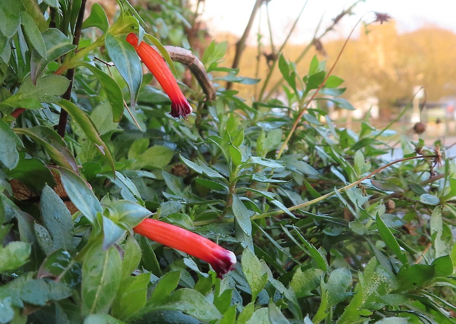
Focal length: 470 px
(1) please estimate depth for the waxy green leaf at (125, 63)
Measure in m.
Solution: Maybe 0.120 m.
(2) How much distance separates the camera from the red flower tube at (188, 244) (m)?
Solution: Somewhere near 0.109 m.
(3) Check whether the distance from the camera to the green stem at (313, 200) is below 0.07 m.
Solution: No
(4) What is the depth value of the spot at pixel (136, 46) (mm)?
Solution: I'd say 127 mm.
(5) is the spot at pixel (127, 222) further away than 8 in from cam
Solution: No
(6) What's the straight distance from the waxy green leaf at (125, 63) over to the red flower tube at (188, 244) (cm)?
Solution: I get 4.9 cm.
